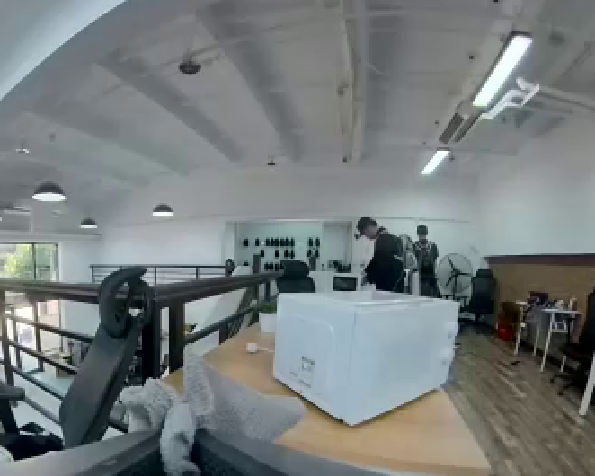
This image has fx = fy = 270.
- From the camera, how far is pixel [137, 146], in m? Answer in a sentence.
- The range from the camera to pixel [137, 146] is 4.89 m.
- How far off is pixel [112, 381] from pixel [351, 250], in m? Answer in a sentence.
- The segment joining pixel [351, 250] and pixel [112, 381] has a length of 7.21 m.
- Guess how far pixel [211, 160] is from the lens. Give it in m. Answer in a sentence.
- In camera coordinates, pixel [211, 160] has a depth of 6.61 m.
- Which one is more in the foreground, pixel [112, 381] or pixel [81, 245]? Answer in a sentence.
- The nearer to the camera, of pixel [112, 381] and pixel [81, 245], is pixel [112, 381].
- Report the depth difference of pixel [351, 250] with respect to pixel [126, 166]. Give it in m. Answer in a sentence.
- Pixel [351, 250] is more remote from the camera than pixel [126, 166] by 1.66 m.
